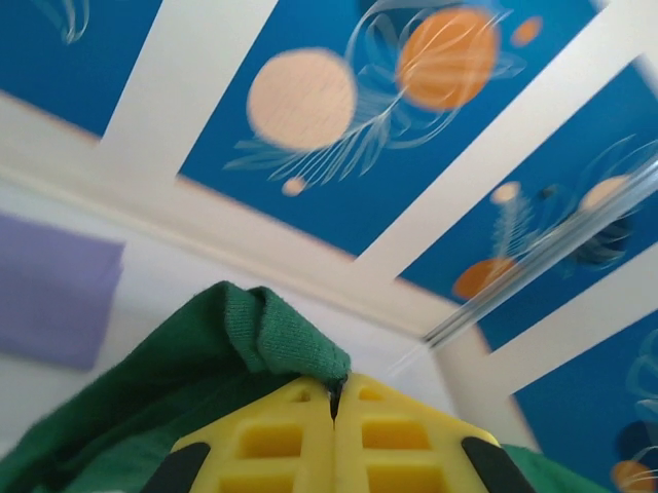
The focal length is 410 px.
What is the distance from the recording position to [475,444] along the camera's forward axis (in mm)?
61

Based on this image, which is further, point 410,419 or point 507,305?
point 507,305

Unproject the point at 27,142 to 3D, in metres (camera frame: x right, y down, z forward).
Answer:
(-0.472, -0.162, 0.624)

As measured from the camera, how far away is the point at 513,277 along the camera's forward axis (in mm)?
1022

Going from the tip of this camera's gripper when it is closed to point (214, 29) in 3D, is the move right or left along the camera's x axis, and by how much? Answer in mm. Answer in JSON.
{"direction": "left", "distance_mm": 163}

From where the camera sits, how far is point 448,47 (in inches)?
24.73

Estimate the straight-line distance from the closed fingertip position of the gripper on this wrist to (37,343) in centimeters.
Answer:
55.4

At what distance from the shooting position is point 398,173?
0.770 metres

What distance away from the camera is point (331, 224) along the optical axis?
82.8 centimetres

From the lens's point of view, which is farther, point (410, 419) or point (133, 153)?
point (133, 153)

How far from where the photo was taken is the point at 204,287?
0.741m

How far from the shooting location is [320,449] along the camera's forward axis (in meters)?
0.061

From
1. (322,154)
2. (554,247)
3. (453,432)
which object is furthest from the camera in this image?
(554,247)

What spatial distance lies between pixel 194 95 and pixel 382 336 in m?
0.683

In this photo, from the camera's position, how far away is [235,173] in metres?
0.717

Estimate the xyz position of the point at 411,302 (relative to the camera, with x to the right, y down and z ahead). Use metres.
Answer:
(0.212, 0.146, 1.044)

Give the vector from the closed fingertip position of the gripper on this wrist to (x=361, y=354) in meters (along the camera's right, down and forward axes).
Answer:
(0.069, 0.207, 0.803)

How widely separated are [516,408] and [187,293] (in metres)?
0.763

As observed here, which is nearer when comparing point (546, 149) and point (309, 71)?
point (309, 71)

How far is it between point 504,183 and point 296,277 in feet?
1.593

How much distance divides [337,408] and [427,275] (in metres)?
0.942

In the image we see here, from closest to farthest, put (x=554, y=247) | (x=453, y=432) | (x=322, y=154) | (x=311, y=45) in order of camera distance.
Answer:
1. (x=453, y=432)
2. (x=311, y=45)
3. (x=322, y=154)
4. (x=554, y=247)

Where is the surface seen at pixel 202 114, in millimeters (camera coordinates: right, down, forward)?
(-202, -209, 639)

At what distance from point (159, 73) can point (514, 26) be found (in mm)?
544

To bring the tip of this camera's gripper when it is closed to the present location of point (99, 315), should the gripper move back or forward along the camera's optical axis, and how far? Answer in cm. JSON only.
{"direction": "forward", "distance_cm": 47.7}

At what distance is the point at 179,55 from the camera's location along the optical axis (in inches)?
22.75

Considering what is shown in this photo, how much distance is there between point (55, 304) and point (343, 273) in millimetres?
563
